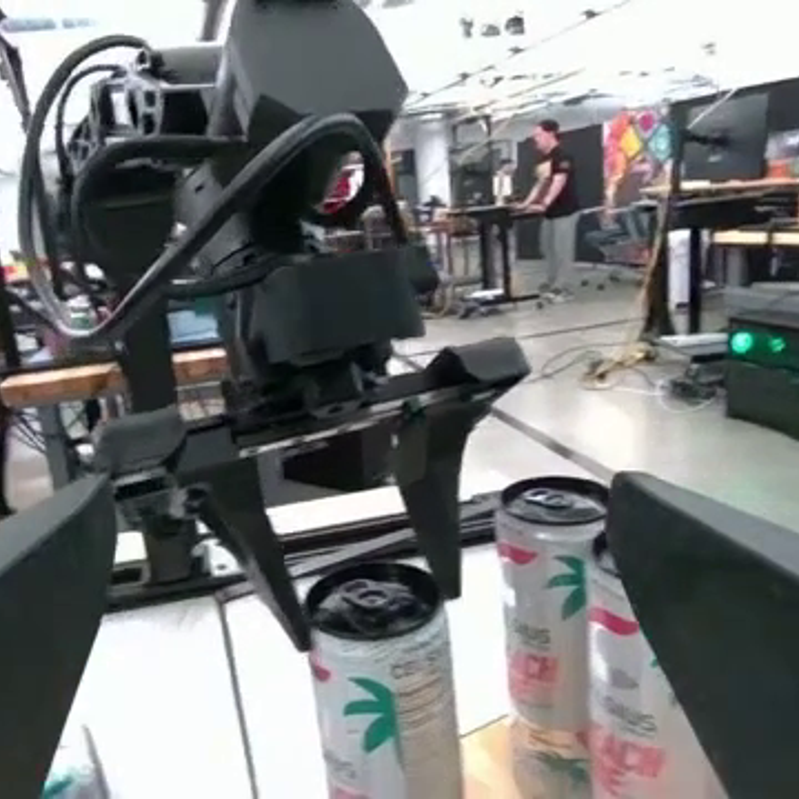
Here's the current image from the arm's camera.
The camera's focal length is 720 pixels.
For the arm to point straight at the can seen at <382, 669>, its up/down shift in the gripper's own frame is 4.9 in down.
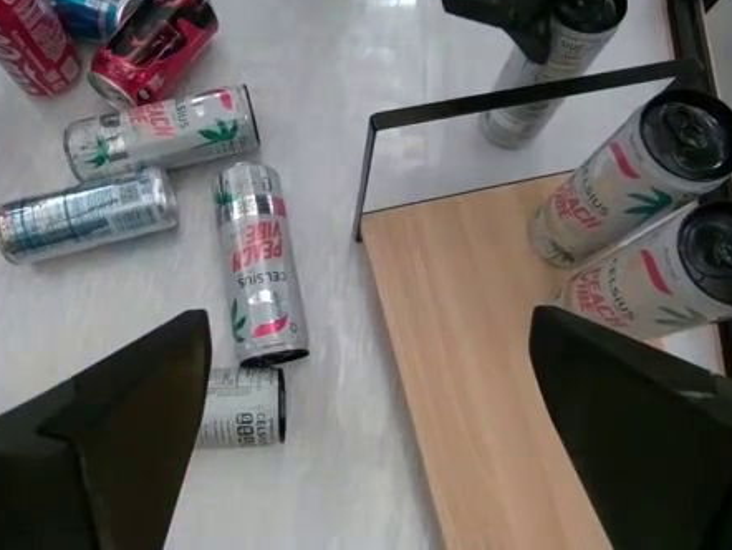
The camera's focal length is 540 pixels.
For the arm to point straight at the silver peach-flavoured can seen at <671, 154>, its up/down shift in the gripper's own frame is 0.3 in up.
